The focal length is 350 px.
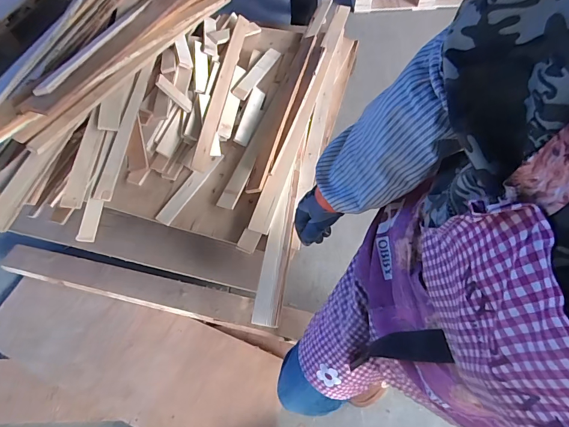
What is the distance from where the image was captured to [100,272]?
48.08 inches

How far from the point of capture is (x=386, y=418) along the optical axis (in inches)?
43.36

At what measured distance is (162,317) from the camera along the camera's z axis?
46.78 inches

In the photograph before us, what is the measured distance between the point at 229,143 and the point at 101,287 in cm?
66.1

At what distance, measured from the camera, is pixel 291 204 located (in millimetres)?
1089

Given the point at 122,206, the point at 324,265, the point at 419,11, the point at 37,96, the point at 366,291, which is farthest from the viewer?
the point at 419,11

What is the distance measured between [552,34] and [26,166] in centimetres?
105.8

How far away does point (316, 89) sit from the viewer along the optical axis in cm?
128.5

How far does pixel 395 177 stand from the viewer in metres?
0.415

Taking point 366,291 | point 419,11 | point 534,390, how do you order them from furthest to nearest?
point 419,11
point 366,291
point 534,390

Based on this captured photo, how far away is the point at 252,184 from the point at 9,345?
96.1 centimetres

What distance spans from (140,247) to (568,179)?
3.784ft

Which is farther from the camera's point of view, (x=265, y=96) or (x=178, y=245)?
(x=265, y=96)

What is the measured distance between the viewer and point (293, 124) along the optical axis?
119.5cm

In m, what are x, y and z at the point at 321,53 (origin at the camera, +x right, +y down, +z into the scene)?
(0.141, -0.618, 1.331)

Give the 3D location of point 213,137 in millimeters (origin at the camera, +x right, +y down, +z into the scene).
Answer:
(-244, -260, 1180)

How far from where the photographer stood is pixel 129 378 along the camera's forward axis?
1104 millimetres

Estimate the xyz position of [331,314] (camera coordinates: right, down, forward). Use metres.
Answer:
(0.071, 0.154, 0.557)

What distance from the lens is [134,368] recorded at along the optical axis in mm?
1120

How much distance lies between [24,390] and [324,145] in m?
1.234

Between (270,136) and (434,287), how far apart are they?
0.939m

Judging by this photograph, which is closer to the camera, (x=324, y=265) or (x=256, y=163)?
(x=256, y=163)

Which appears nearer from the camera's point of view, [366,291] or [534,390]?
[534,390]
